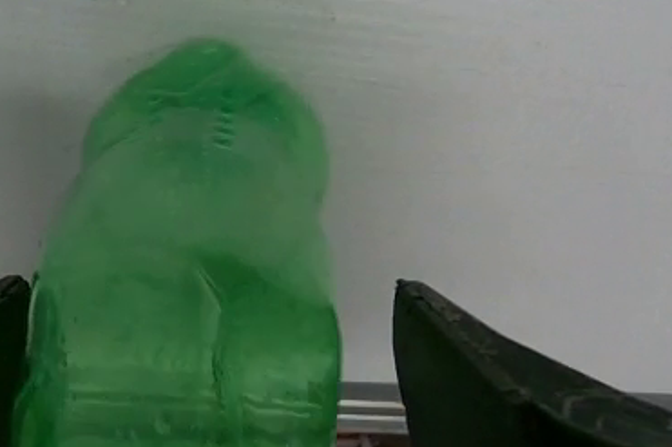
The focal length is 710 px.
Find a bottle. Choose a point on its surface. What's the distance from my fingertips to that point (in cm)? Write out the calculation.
Where the fingertips would meet: at (210, 295), depth ≈ 14.9 cm
Bottle: at (174, 411), depth ≈ 11.0 cm
Ahead = object depth − fingertip depth = 11.0 − 14.9 = -3.9 cm
Right of the fingertips ≈ -0.4 cm
Down from the fingertips ≈ 1.4 cm
Distance = √(ahead² + right² + down²) = √((-3.9)² + (-0.4)² + 1.4²) = 4.2 cm
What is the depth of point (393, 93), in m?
0.200
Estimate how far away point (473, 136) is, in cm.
20.8
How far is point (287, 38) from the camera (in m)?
0.190
